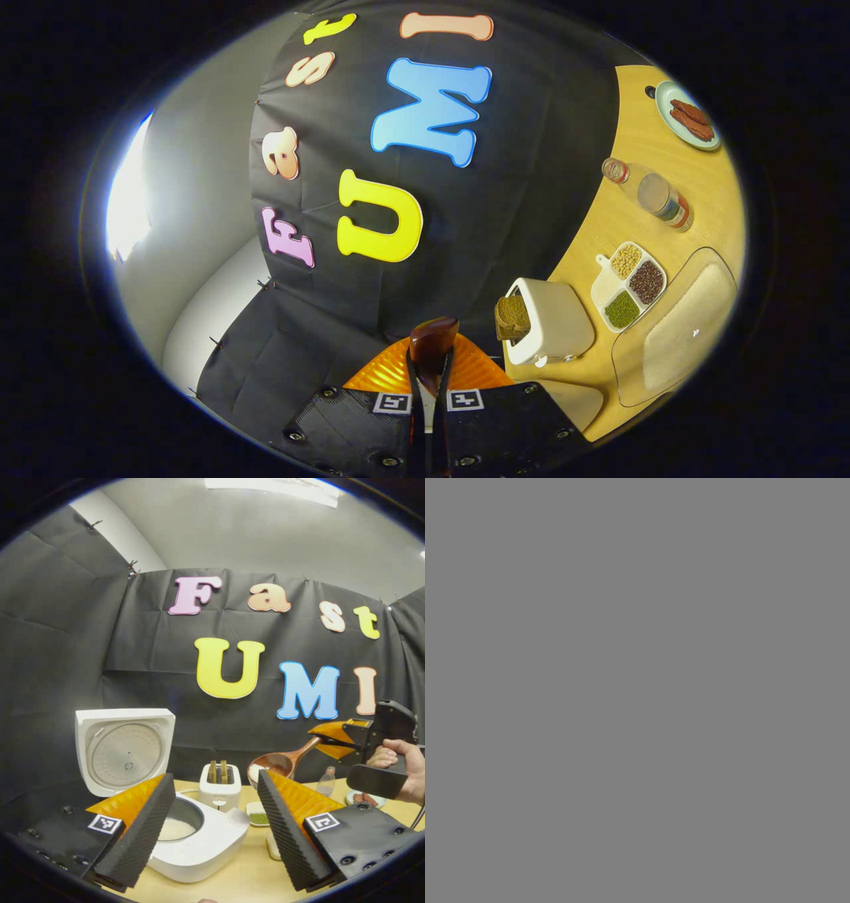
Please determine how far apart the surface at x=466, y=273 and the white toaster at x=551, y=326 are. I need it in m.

~0.379 m.

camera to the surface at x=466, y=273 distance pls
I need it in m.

~0.683 m.

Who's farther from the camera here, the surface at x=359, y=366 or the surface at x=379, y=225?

The surface at x=359, y=366.

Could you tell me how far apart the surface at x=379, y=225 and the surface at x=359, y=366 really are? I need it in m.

~0.731 m.

